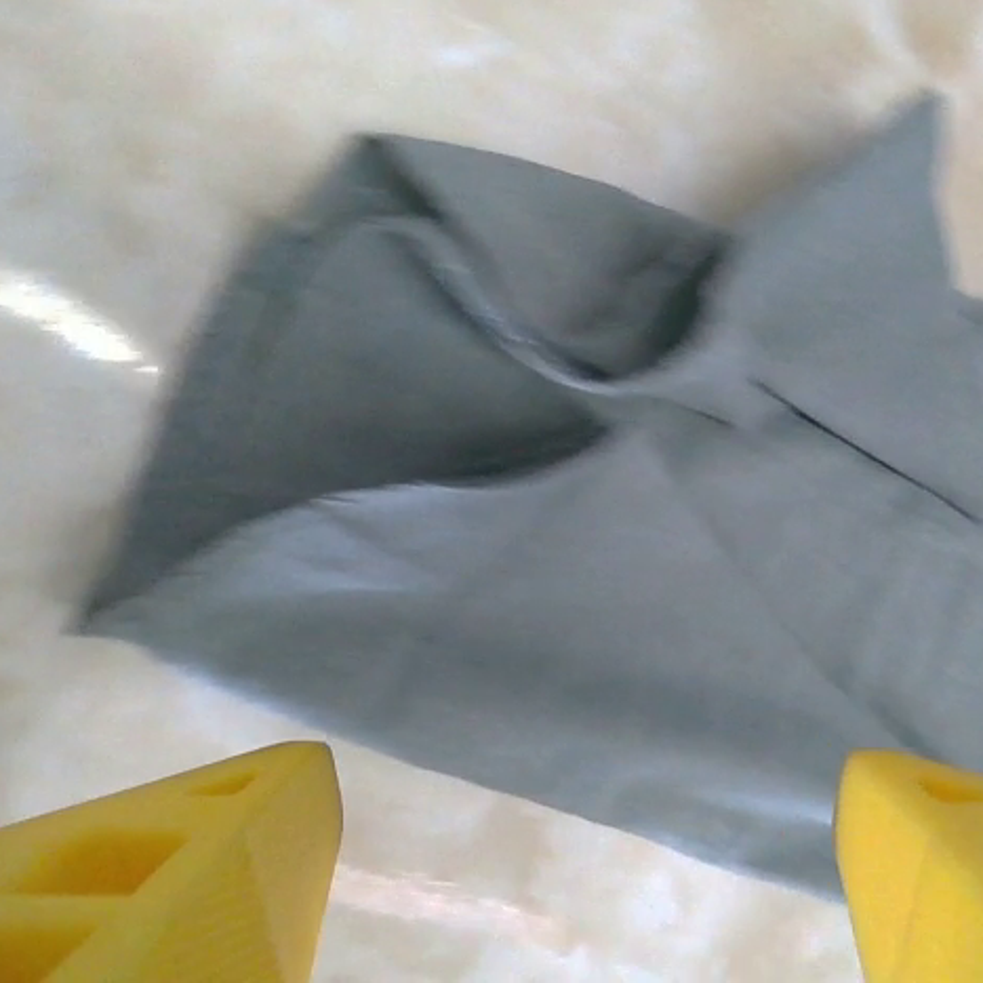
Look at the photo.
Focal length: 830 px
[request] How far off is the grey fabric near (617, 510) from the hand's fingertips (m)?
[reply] Around 0.155 m to the grey fabric near (617, 510).
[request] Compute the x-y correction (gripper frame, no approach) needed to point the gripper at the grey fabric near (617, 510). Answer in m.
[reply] Move the gripper 0.009 m right and 0.043 m down.
